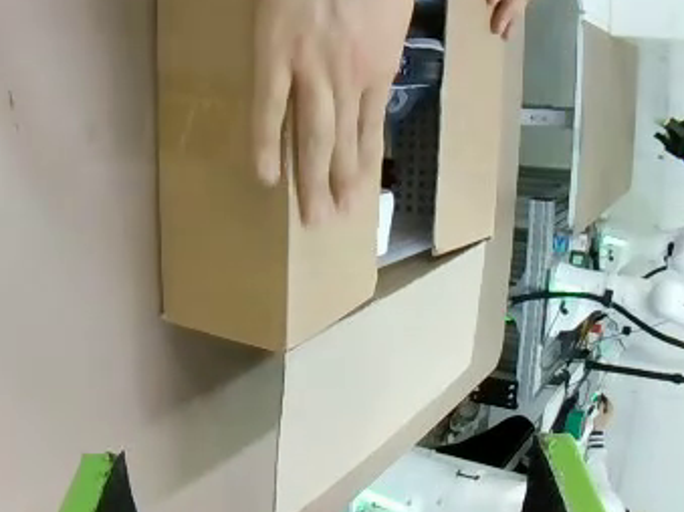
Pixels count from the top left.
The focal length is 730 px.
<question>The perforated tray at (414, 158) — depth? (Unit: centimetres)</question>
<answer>about 57.6 cm</answer>
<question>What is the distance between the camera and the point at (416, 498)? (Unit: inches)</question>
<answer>about 40.2 in</answer>
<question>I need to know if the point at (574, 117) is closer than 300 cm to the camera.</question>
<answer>yes</answer>
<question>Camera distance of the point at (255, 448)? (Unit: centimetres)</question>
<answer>about 57.4 cm</answer>
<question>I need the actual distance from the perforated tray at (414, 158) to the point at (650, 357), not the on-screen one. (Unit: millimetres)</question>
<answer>about 2633 mm</answer>
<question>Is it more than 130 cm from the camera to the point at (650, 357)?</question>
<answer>yes</answer>
